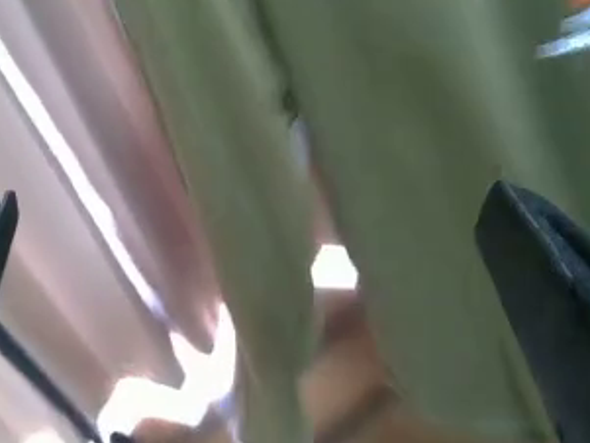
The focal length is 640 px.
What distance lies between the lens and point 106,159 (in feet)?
2.758

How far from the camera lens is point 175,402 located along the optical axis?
121.4cm

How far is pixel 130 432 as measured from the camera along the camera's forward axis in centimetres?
118.4

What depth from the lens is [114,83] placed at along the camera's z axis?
79.3 cm

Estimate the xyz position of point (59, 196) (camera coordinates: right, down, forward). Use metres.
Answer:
(-0.322, -0.033, 0.834)

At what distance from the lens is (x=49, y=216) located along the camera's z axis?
0.854 metres

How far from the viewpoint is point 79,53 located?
742mm

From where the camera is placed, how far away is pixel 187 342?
1190mm

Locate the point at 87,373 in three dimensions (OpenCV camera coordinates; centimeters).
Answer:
(-37.8, 27.6, 110.7)

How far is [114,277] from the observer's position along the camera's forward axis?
98.1cm

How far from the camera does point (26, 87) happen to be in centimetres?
70.9
